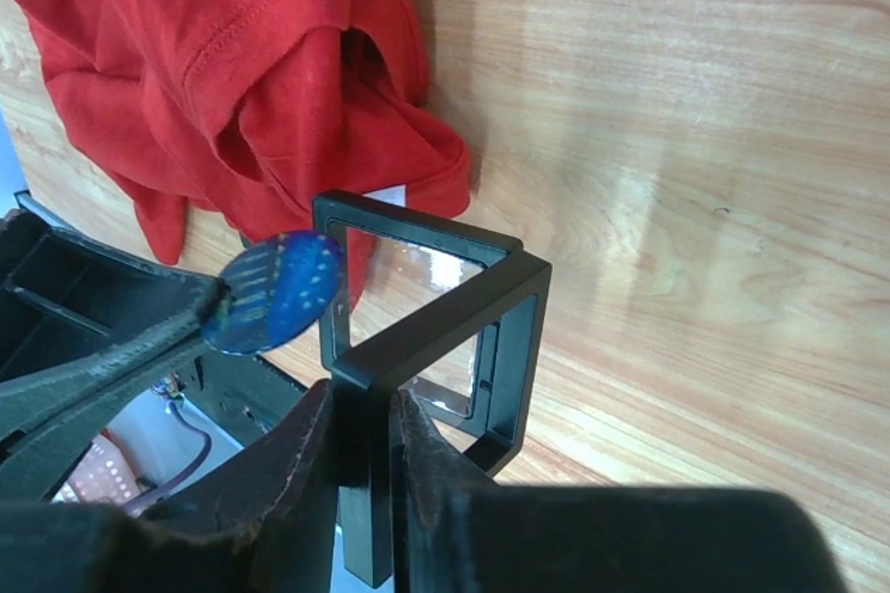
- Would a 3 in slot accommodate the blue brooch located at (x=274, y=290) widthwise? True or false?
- True.
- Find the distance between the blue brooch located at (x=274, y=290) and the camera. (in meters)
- 0.156 m.
